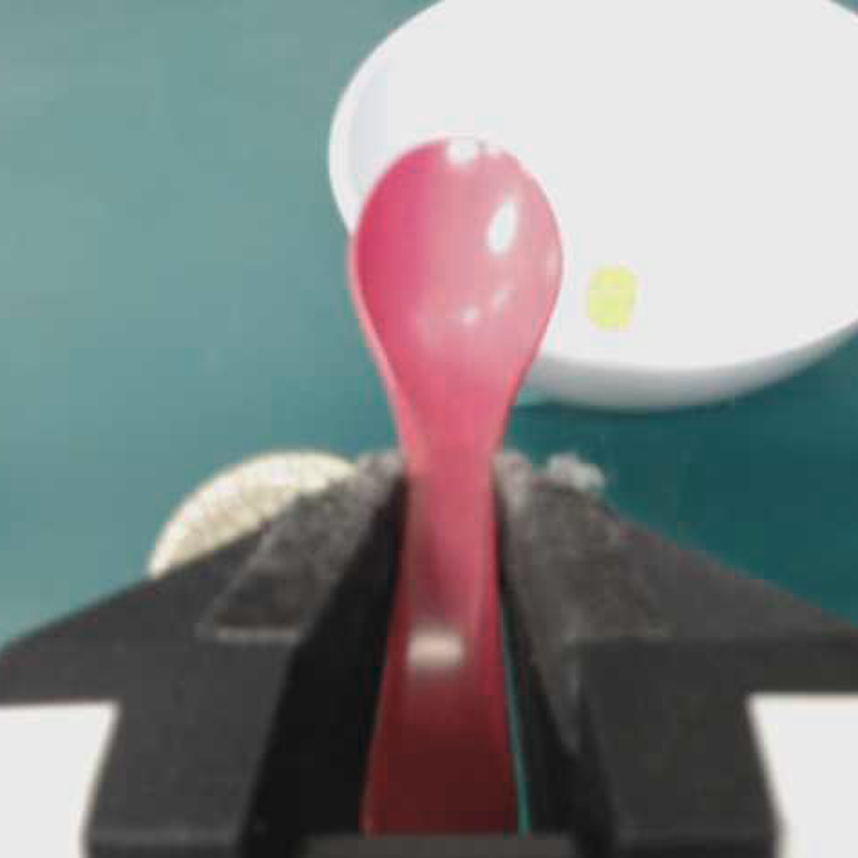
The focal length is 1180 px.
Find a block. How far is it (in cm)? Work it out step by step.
Location: (614, 295)
Edge pixels: (613, 266), (613, 330)
Apparent size = 330 - 266 = 64 px
Actual size ≈ 1.8 cm
Distance from the camera = focal length * actual size / apparent size = 1180 * 1.8 / 64 = 33.2 cm
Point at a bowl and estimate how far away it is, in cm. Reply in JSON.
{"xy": [710, 125], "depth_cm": 35.2}
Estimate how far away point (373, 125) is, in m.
0.307
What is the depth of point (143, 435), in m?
0.318
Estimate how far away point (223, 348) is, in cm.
33.7
